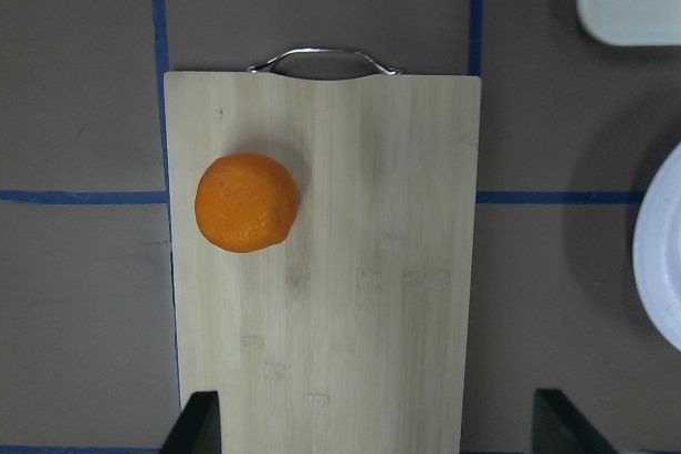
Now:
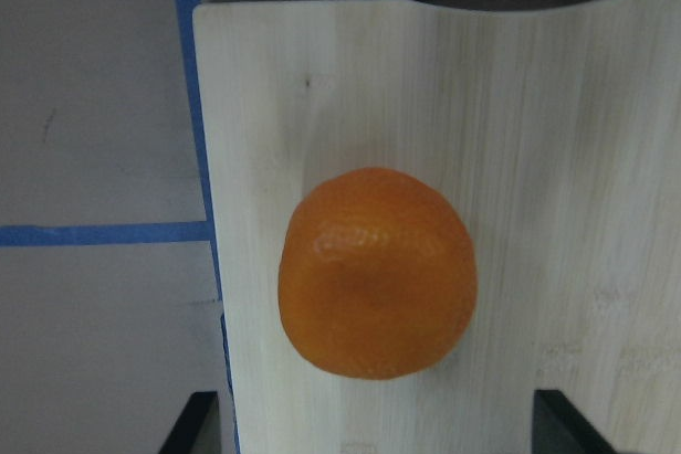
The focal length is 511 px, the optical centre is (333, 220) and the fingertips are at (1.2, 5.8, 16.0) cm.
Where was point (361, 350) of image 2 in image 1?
[232, 227]
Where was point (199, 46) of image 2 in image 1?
[166, 93]
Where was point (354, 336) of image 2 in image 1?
[229, 220]
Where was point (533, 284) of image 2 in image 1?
[348, 228]
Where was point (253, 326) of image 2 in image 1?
[189, 253]
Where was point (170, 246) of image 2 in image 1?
[143, 206]
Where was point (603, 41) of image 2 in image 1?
[367, 96]
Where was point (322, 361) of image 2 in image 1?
[213, 234]
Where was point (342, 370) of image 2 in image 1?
[223, 240]
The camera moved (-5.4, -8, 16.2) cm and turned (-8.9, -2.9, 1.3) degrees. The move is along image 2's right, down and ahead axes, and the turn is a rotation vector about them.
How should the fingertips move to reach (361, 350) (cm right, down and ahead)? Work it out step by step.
In image 1: (232, 227)
Lens distortion: small
Without the rotation = (232, 227) rotated by (8.9, 2.9, -1.3) degrees = (257, 149)
Shift in y = 149 - 350 = -201 px
Pixels from centre = 149 - 220 = -71 px
Depth = (focal length · move down - pixels from centre · move ahead) / shift = (511 · (-8) - (-71) · 16.2) / (-201) = (-4088 - (-1150.2)) / (-201) = -2937.8 / (-201) = 14.6 cm
Right of the camera = (x - centre x) · depth / focal length = (361 - 333) · 14.6 / 511 = 0.8 cm
Down from the camera = (y - centre y) · depth / focal length = (350 - 220) · 14.6 / 511 = 3.7 cm
Offset = (right, down, depth) - fingertips = (0.8, 3.7, 14.6) - (1.2, 5.8, 16.0) = (-0.4, -2.1, -1.4) cm
Between the fingers? no
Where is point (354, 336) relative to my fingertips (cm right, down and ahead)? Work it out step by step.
In image 1: (229, 220)
Lens distortion: small
Without the rotation = (229, 220) rotated by (8.9, 2.9, -1.3) degrees = (254, 142)
Shift in y = 142 - 336 = -194 px
Pixels from centre = 142 - 220 = -78 px
Depth = (focal length · move down - pixels from centre · move ahead) / shift = (511 · (-8) - (-78) · 16.2) / (-194) = (-4088 - (-1263.6)) / (-194) = -2824.4 / (-194) = 14.6 cm
Right of the camera = (x - centre x) · depth / focal length = (354 - 333) · 14.6 / 511 = 0.6 cm
Down from the camera = (y - centre y) · depth / focal length = (336 - 220) · 14.6 / 511 = 3.3 cm
Offset = (right, down, depth) - fingertips = (0.6, 3.3, 14.6) - (1.2, 5.8, 16.0) = (-0.6, -2.5, -1.4) cm
Between the fingers? no
